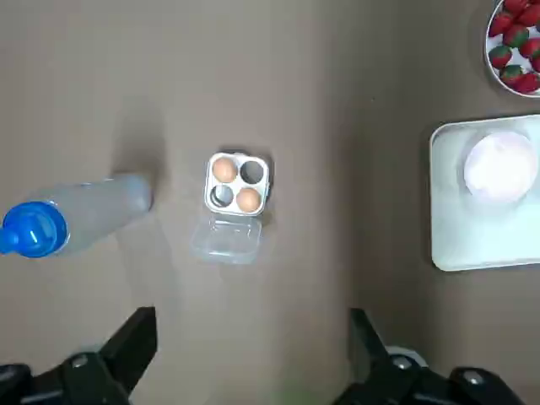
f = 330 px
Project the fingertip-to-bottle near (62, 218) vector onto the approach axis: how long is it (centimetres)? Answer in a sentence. The forward distance from the fingertips along the gripper's axis to the bottle near (62, 218) is 21.6 centimetres.
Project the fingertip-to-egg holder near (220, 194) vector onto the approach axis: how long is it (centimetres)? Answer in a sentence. The forward distance from the fingertips along the gripper's axis to the egg holder near (220, 194) is 43.0 centimetres.
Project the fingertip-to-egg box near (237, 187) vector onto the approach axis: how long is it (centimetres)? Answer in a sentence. The forward distance from the fingertips along the gripper's axis to the egg box near (237, 187) is 41.6 centimetres.
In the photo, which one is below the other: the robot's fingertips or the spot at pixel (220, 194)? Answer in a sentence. The robot's fingertips appear below the spot at pixel (220, 194) in the photo.
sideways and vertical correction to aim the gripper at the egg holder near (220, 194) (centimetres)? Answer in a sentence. The sideways and vertical offset from the gripper's axis to the egg holder near (220, 194) is 8.9 centimetres to the left and 1.9 centimetres up.
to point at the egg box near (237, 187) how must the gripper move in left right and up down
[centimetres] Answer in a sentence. Lining the jaws up with the egg box near (237, 187) requires a translation of 5.7 centimetres to the left and 3.2 centimetres up.
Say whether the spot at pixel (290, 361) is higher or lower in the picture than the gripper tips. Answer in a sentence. In the picture, the spot at pixel (290, 361) appears lower than the gripper tips.
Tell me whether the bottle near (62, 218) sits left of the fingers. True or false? True.
